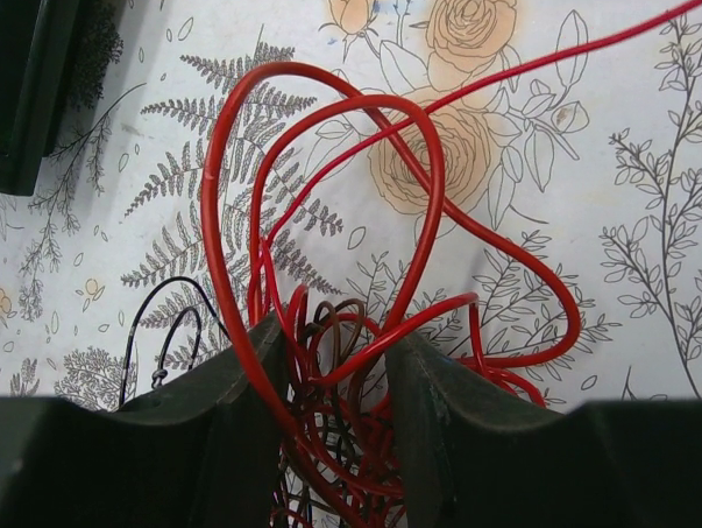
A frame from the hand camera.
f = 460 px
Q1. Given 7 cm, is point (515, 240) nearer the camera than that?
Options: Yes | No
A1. No

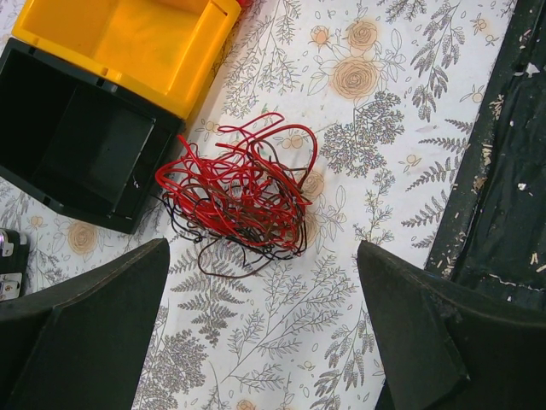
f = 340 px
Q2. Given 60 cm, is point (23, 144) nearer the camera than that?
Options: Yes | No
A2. Yes

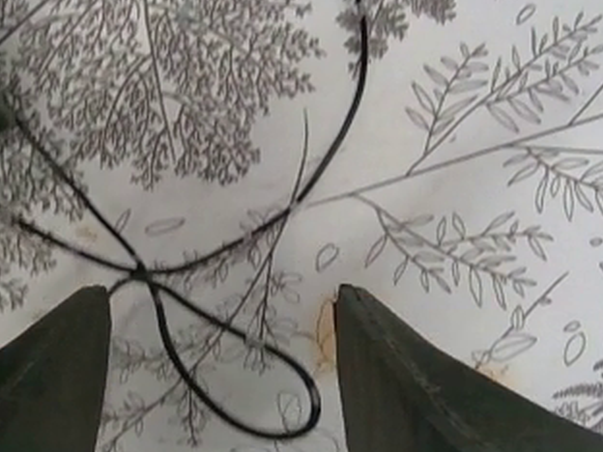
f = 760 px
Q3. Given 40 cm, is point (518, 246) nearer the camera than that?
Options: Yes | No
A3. Yes

